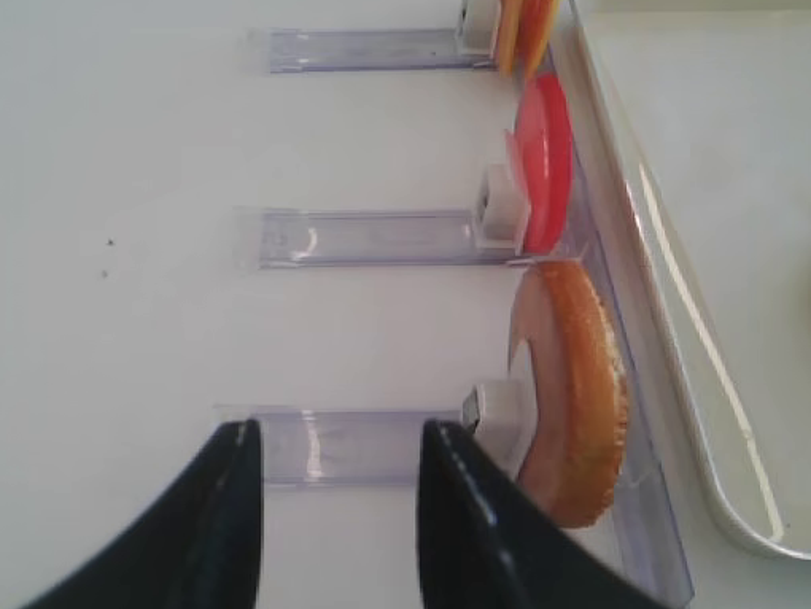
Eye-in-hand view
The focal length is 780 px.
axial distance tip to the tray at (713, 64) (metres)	0.378
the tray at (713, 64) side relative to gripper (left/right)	right
